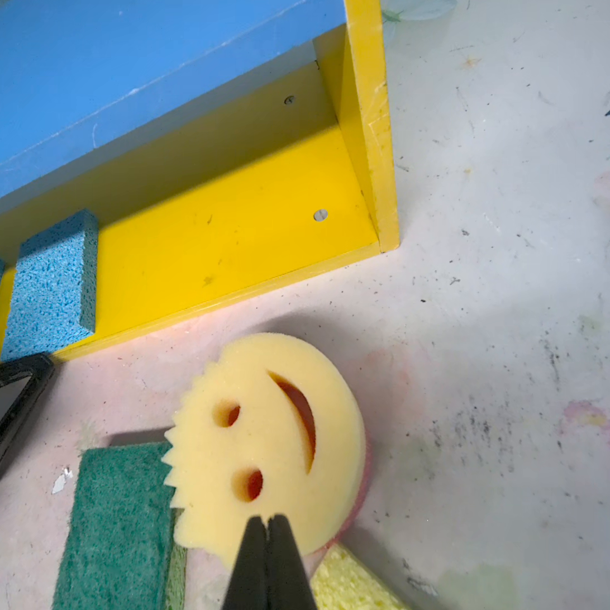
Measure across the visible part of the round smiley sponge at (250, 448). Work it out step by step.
True size ≈ 10.0 cm
Edge pixels: (167, 463), (363, 430)
Size in pixels = √((363 − 167)² + (463 − 430)²) = 199 px
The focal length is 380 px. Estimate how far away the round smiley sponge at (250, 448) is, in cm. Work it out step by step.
Depth = focal length × true size ÷ size in pixels = 380 × 10.0 ÷ 199 = 19.1 cm
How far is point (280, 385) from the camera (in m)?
0.196
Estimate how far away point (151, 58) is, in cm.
15.6
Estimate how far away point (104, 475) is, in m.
0.228
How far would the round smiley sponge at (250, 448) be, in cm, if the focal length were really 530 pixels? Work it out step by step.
Depth = focal length × true size ÷ size in pixels = 530 × 10.0 ÷ 199 = 26.6 cm
